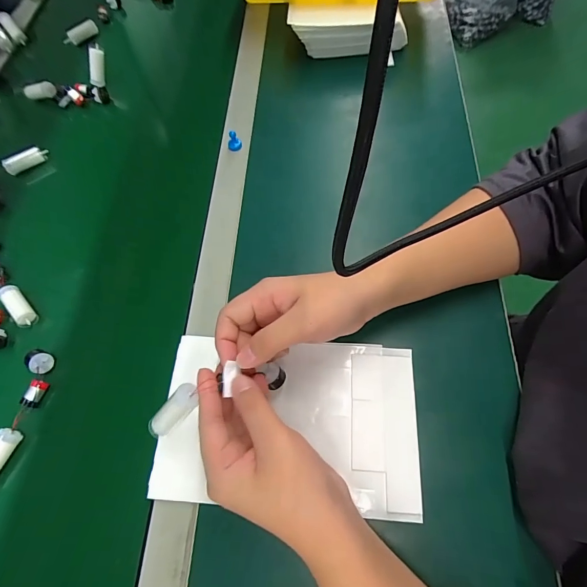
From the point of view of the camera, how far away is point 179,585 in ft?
0.998

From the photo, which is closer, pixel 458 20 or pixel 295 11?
pixel 295 11

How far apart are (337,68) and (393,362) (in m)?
0.467

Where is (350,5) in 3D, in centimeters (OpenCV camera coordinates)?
(8.5, -43.4, 55.3)

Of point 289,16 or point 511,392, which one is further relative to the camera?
point 289,16

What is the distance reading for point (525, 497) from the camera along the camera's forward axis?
0.294m

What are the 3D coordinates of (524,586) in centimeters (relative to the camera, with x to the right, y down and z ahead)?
(18.0, 22.8, 28.6)

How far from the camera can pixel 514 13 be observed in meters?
1.707

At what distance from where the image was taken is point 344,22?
519mm

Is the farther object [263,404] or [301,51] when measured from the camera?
[301,51]

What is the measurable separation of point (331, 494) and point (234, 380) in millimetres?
107

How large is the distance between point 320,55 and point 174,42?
1.234ft

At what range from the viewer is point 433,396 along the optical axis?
0.356 metres

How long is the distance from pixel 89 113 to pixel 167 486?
0.588 metres

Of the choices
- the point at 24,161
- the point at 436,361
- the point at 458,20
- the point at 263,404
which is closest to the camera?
the point at 263,404

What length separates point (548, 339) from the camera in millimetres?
317

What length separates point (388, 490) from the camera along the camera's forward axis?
0.319 meters

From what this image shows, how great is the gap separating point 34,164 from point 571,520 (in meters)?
0.715

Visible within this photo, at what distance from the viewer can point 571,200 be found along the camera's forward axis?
319 mm

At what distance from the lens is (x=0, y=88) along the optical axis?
0.628m

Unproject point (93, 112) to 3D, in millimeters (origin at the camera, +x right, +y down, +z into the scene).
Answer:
(-329, -297, 603)

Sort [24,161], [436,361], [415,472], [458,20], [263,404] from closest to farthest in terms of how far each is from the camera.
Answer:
1. [263,404]
2. [415,472]
3. [436,361]
4. [24,161]
5. [458,20]

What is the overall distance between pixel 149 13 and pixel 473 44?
163.9cm
